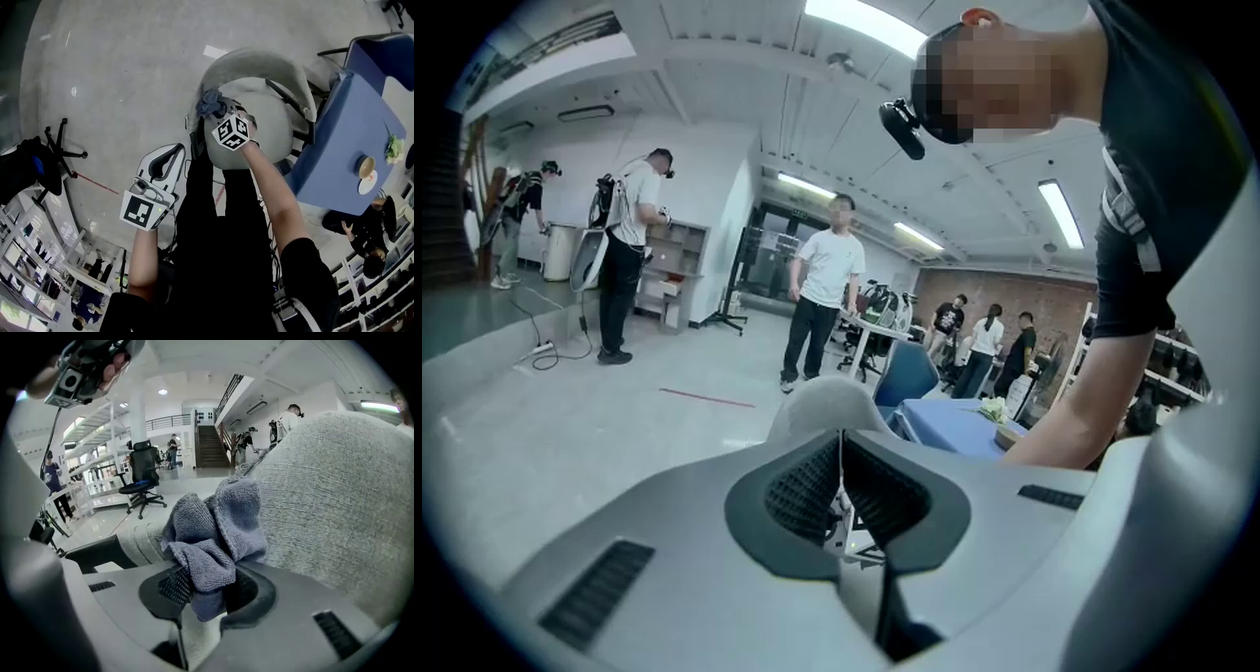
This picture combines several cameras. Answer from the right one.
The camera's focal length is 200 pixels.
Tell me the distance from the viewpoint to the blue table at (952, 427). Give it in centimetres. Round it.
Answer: 63 centimetres
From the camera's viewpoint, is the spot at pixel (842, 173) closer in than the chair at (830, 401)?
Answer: No
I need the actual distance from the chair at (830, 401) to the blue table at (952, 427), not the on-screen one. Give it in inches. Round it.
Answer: 21 inches
